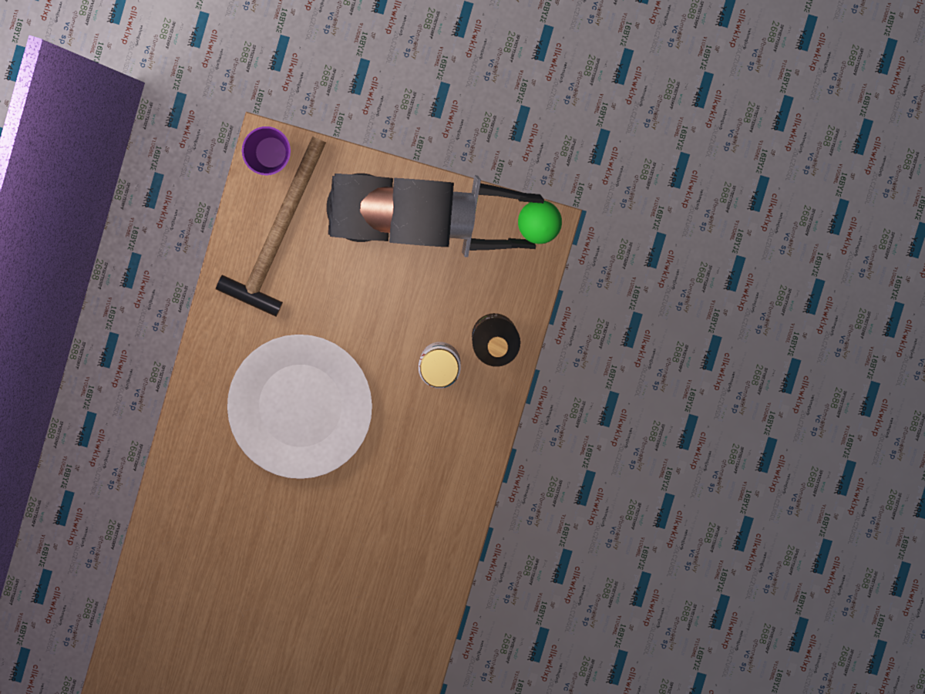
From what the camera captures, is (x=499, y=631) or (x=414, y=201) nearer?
(x=414, y=201)

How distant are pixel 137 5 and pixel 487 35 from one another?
2.222 ft

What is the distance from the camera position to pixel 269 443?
11.728 feet

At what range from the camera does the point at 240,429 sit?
356.4 centimetres

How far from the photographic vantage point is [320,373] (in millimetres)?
3572

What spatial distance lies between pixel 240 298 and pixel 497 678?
3.578 feet

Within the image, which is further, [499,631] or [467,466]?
[499,631]

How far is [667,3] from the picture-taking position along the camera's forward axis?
4.149 meters

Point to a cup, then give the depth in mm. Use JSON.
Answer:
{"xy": [266, 150], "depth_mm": 3549}

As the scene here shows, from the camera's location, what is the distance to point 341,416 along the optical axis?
357.6cm

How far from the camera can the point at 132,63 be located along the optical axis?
415.3cm

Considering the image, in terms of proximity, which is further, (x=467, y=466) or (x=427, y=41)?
(x=427, y=41)

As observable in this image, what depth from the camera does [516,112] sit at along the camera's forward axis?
4.161 meters

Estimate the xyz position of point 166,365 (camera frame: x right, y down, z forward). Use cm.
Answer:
(-57.7, 3.5, 418.9)

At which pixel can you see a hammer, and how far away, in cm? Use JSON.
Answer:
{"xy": [274, 238], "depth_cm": 353.6}

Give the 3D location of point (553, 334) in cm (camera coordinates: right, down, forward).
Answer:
(17.8, -2.5, 418.7)

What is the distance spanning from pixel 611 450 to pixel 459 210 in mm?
1137

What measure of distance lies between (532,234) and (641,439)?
1066 millimetres

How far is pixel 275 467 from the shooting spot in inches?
140.43
